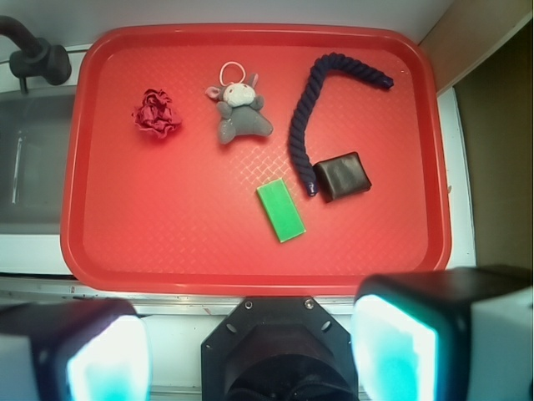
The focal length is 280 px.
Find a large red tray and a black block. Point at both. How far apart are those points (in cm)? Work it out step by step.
Large red tray: pixel (168, 242), depth: about 29.4 cm
Black block: pixel (342, 175), depth: about 28.4 cm
Gap across the image: about 19.6 cm
Depth gap = 29.4 - 28.4 = 1.0 cm
Total distance = sqrt(gap across the image^2 + depth gap^2) = sqrt(19.6^2 + 1.0^2) = 19.6 cm
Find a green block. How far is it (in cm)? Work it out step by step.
Location: (281, 211)
Opposite edges: (268, 183), (294, 237)
Size in the image = sqrt((294 - 268)^2 + (237 - 183)^2) = 60 px
True size: about 6.2 cm
Distance from the camera = focal length * true size / size in the image = 280 * 6.2 / 60 = 28.9 cm
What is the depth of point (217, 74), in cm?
31.6
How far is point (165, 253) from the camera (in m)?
0.292
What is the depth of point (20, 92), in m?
0.322
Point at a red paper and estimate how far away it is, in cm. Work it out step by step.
Location: (156, 114)
Opposite edges: (141, 104), (179, 126)
Size in the image = sqrt((179 - 141)^2 + (126 - 104)^2) = 44 px
True size: about 4.3 cm
Distance from the camera = focal length * true size / size in the image = 280 * 4.3 / 44 = 27.4 cm
